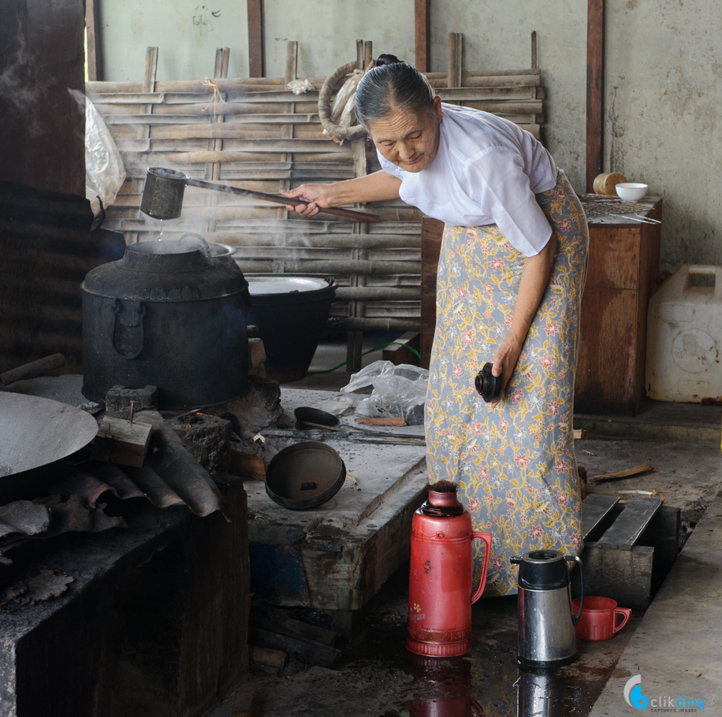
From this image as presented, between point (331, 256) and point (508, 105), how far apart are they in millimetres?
1804

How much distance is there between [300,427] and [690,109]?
160 inches

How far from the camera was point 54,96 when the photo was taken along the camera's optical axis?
4250mm

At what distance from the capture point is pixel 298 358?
20.3 ft

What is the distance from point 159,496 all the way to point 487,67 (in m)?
5.53

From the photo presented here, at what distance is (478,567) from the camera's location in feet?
10.7

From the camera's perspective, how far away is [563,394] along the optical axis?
3078 mm

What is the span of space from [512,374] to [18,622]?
1864 millimetres

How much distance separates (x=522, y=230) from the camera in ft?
9.15

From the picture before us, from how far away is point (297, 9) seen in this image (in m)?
7.12

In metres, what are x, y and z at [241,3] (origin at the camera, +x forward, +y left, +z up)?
(7.22, 0.97, 2.89)

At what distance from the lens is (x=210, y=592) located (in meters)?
2.46

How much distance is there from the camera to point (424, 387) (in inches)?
187

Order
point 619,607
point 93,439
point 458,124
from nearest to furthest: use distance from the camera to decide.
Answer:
point 93,439 < point 458,124 < point 619,607

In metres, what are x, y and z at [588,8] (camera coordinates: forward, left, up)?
(6.52, -1.67, 2.58)

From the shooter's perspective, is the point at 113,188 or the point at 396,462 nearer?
the point at 396,462

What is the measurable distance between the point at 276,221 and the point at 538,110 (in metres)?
2.25

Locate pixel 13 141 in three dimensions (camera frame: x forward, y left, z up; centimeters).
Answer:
(401, 158, 98)

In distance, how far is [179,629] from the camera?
233 centimetres

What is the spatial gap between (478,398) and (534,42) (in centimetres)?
444

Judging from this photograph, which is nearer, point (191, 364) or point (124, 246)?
point (191, 364)

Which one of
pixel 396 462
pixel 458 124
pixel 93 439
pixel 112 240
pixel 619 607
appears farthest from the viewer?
pixel 112 240

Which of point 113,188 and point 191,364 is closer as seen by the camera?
point 191,364
